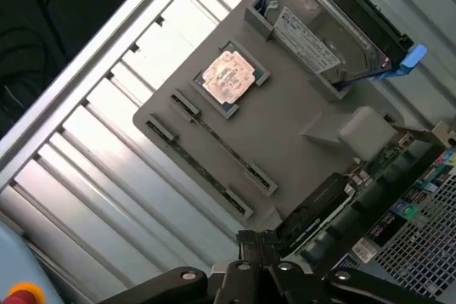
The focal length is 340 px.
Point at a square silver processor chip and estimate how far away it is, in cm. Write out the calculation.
Location: (228, 77)
Endpoints: (211, 94), (246, 60)
Apparent size = √((246 − 211)² + (94 − 60)²) = 49 px
True size ≈ 4.9 cm
Distance from the camera = focal length × true size ÷ apparent size = 340 × 4.9 ÷ 49 = 34.0 cm
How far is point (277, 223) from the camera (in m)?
0.330
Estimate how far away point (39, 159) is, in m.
0.366
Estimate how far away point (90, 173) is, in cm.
36.7
